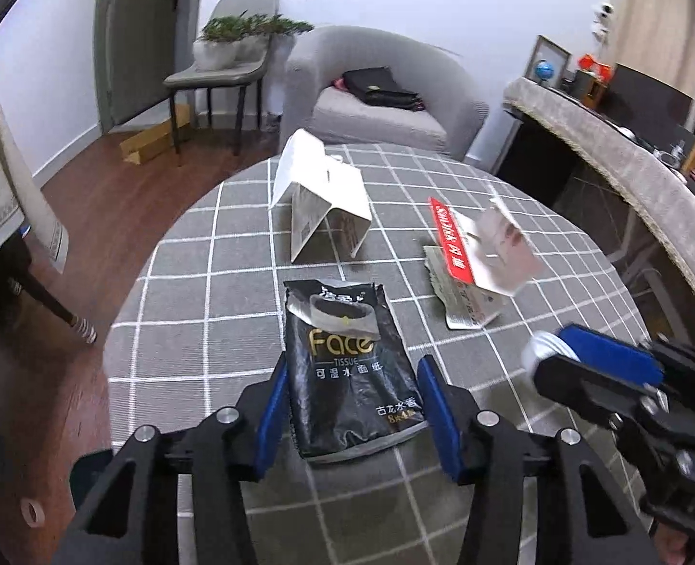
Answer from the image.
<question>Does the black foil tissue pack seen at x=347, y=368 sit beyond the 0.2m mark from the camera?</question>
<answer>no</answer>
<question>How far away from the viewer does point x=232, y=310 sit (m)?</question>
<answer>Maybe 0.150m.</answer>
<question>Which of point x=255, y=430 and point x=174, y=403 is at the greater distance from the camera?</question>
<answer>Farther: point x=174, y=403</answer>
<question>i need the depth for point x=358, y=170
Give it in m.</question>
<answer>Depth: 0.206m.</answer>
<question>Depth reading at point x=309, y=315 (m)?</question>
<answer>0.114m, roughly.</answer>
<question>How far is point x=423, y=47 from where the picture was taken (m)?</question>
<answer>Depth: 1.004m.</answer>
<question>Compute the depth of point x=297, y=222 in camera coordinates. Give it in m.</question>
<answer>Estimated at 0.189m.</answer>
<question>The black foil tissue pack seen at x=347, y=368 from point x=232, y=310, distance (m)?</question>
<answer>Just about 0.078m.</answer>
